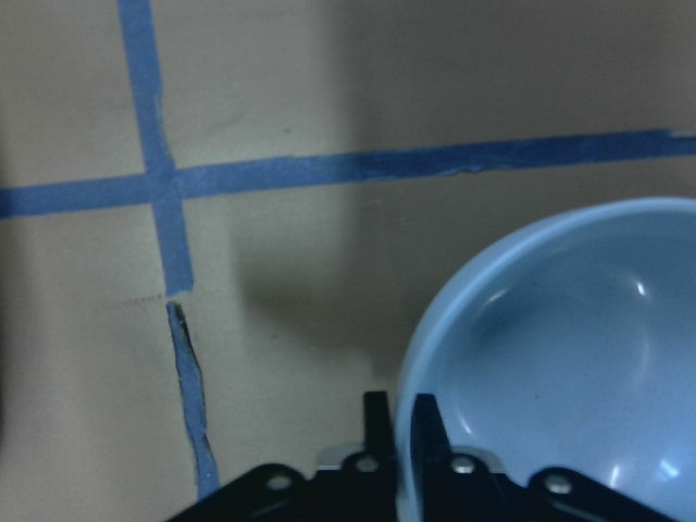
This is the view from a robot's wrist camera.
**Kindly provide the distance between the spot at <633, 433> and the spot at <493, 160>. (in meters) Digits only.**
0.112

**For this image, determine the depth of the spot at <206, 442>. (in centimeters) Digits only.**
20.0

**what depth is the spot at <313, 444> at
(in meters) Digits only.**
0.203

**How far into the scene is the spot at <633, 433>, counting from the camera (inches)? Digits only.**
7.2

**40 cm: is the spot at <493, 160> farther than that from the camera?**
no

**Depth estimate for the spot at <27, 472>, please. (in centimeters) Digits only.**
20.0

